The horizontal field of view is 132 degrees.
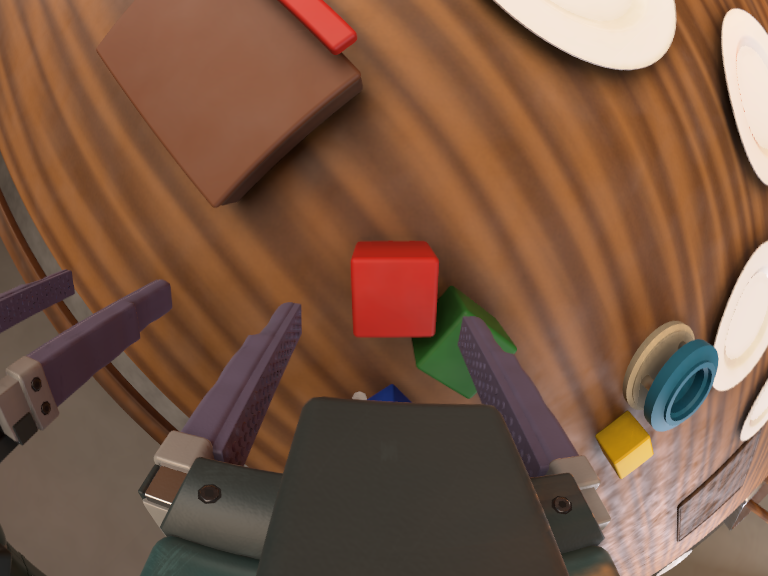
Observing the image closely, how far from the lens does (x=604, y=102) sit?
0.193 m

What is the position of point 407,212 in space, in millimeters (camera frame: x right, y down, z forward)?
(16, -51, 224)

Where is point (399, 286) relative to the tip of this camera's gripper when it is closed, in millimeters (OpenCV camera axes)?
(10, -20, 21)

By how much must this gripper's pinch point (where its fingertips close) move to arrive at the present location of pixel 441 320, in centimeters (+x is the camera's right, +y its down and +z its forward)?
(3.9, 0.2, 4.8)

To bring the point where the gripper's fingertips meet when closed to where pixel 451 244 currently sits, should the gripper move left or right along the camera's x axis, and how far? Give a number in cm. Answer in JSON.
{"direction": "right", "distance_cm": 4.9}

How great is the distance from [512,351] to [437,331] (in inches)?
2.03

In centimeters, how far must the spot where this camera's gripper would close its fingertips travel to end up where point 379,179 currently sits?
10.4

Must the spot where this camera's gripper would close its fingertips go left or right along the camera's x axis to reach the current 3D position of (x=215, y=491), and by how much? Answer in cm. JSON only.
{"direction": "left", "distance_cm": 3.0}

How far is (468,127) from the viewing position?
0.204 metres

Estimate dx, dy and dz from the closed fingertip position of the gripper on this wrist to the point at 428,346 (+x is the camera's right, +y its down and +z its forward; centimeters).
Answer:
(2.9, 1.8, 4.2)

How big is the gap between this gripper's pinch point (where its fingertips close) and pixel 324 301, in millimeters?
89

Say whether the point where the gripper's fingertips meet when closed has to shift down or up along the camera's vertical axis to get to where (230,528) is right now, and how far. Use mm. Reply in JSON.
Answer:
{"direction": "down", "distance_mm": 21}

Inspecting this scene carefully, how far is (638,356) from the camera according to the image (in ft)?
0.859

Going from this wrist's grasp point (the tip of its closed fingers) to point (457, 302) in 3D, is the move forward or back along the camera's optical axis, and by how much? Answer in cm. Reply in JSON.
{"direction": "forward", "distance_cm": 4.3}

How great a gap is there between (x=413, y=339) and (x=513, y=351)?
0.235 ft

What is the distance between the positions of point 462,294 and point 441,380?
2.48 inches

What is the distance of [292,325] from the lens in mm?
143

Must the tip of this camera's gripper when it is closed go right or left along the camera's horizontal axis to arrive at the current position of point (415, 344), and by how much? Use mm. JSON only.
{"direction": "right", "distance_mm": 23}

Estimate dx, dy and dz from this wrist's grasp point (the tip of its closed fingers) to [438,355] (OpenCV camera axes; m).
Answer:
(0.035, 0.023, 0.037)

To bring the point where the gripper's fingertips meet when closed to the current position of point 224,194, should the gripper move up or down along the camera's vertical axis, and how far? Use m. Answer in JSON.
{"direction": "up", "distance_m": 0.075}
